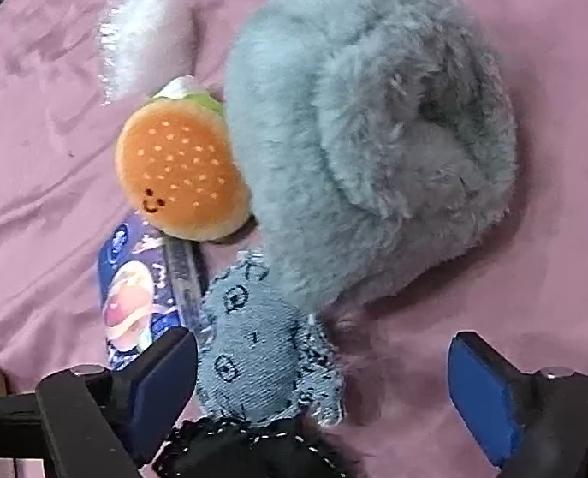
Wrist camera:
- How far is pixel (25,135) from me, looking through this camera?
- 485 millimetres.
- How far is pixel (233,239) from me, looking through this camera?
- 255 millimetres.
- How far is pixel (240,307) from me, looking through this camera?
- 215 millimetres.
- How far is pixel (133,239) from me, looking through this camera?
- 262 millimetres.
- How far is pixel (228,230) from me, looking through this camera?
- 243 millimetres.
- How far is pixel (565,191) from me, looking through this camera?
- 171 millimetres.
